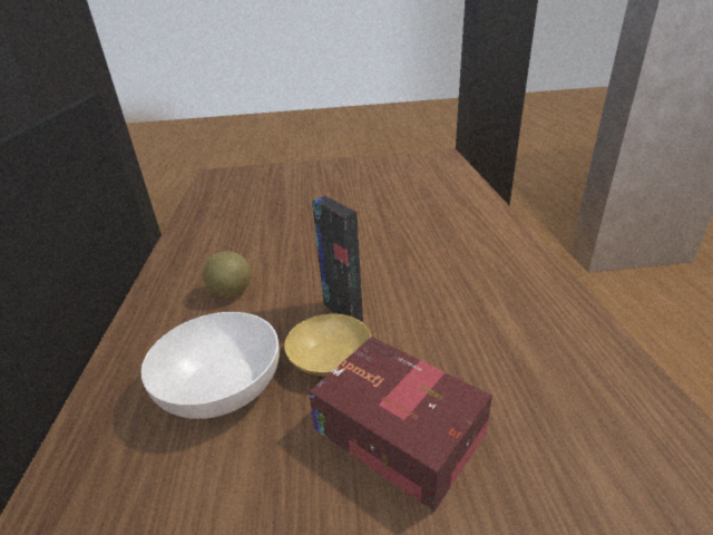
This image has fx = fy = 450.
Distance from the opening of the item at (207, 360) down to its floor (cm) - 5 centimeters
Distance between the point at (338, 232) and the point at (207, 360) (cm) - 22 centimeters
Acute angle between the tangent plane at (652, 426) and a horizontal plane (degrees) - 0 deg
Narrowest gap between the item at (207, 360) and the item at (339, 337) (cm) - 1 centimeter
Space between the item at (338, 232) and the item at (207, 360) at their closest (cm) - 10 centimeters
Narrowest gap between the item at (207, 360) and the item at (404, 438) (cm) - 6 centimeters
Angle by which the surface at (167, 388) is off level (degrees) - 42 deg
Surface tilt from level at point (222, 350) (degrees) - 35 deg
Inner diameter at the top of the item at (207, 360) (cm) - 14 centimeters
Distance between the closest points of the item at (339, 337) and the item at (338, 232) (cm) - 1 centimeter
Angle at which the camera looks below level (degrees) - 32 deg
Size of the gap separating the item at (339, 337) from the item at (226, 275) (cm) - 13 centimeters
